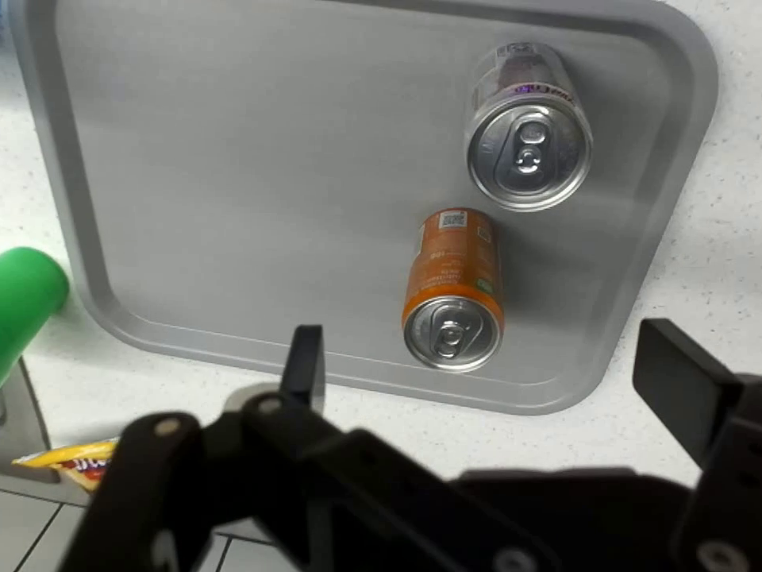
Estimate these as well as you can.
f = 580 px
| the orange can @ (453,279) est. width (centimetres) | 5.3 |
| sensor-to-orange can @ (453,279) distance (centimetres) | 31.4 |
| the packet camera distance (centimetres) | 59.0 |
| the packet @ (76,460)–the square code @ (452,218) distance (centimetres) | 47.0 |
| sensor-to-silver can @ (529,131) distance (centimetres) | 24.9 |
